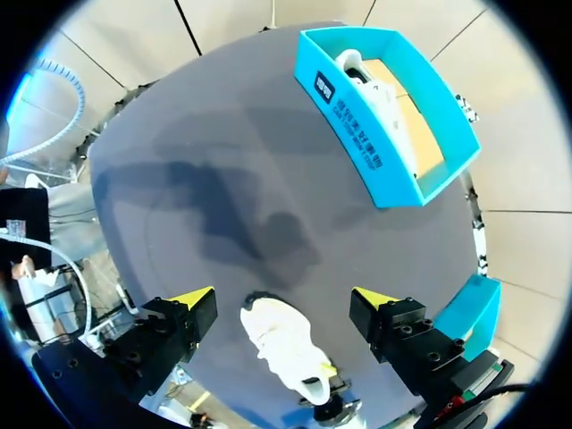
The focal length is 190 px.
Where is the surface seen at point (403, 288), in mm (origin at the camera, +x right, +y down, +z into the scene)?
(288, 167, 369)

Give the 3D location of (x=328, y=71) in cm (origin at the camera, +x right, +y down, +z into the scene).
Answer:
(7.5, -25.0, 24.1)

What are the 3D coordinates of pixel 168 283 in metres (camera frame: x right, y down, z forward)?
(-0.262, 0.147, 0.352)

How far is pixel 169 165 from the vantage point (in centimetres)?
35.0

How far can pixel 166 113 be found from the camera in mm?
347

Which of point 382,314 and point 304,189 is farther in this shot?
point 304,189

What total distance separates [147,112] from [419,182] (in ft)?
2.255

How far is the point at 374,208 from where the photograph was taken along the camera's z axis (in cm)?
36.4

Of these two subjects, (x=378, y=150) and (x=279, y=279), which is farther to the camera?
(x=279, y=279)

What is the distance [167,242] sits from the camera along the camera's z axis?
352 mm

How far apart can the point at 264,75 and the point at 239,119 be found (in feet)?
0.454

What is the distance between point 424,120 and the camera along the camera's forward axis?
0.359 m

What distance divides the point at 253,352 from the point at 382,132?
1.666 feet

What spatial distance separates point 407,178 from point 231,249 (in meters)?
0.333

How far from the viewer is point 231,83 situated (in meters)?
0.351

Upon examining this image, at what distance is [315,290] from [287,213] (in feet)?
0.546

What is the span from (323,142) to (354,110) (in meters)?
0.110

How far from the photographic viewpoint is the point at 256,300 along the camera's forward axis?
309 millimetres

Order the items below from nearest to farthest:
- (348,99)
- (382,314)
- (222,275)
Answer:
(382,314), (348,99), (222,275)

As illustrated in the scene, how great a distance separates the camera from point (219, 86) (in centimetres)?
35.1

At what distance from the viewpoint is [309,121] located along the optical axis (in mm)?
358

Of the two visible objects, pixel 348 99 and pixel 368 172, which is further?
pixel 368 172

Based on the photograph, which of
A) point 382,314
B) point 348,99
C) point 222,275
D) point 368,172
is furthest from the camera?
point 222,275
